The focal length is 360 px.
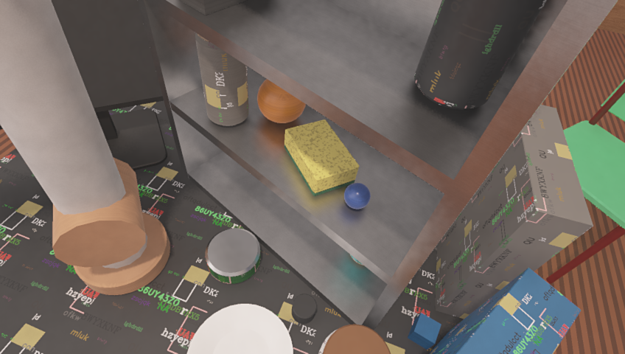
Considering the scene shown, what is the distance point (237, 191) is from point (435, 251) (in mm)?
373

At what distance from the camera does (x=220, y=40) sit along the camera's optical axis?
36.5cm

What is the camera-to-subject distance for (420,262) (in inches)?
13.41

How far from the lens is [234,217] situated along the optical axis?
628 millimetres

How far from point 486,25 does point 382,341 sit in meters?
0.335

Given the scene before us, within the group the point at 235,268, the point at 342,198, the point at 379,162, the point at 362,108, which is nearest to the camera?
the point at 362,108

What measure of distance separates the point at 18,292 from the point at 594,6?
70.3 cm

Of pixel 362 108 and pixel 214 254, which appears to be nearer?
pixel 362 108

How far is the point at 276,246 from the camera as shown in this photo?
58.9 centimetres

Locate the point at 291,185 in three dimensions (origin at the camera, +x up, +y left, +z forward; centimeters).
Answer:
(-1.1, 2.7, 46.0)

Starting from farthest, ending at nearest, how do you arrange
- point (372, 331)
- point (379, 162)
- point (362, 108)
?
point (379, 162) → point (372, 331) → point (362, 108)

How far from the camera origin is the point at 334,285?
0.557 meters

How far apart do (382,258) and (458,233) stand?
20.7 centimetres

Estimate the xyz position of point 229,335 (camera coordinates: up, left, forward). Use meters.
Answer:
(-0.226, 0.118, 0.505)

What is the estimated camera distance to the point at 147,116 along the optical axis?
76.6 centimetres

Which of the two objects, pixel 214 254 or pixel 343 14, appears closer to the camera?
pixel 343 14

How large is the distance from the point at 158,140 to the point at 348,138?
0.419m

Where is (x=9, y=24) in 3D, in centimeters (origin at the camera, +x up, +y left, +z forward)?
(11.0, 21.9, 25.7)

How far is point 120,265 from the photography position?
519mm

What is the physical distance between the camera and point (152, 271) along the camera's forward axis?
1.748 feet

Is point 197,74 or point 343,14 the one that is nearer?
point 343,14

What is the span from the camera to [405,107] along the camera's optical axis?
0.313 m

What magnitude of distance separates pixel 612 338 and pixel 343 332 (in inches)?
62.57
